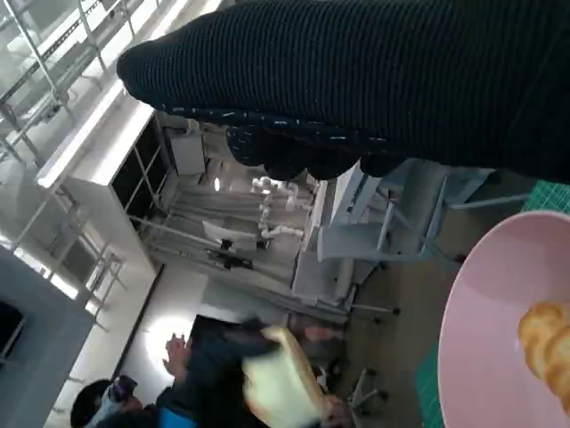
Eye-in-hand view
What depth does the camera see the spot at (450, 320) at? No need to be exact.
Approximately 34 centimeters.
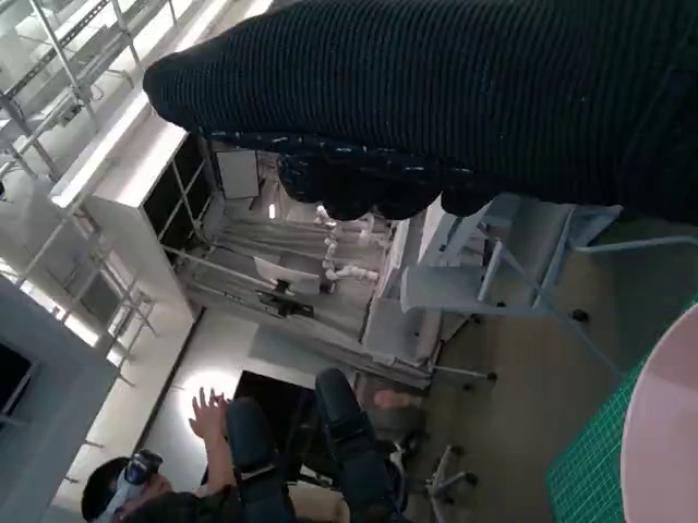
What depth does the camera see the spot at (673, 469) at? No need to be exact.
Approximately 27 centimeters.
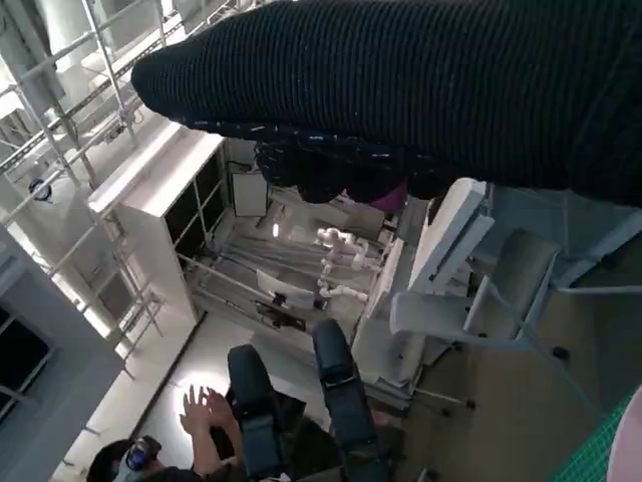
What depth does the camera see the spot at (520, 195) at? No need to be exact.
Approximately 162 centimeters.
